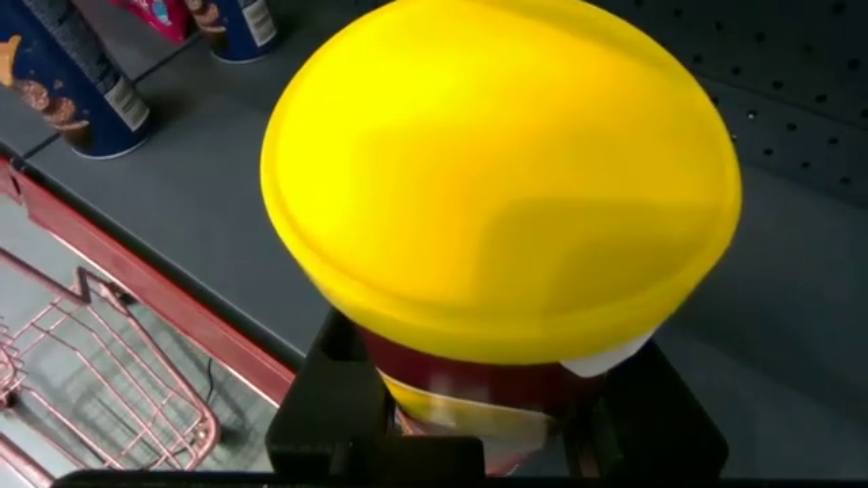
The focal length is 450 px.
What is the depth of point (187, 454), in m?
1.097
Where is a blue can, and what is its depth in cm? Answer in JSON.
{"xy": [68, 80], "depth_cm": 28.5}
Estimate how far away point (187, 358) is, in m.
1.194
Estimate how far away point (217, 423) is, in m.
1.086
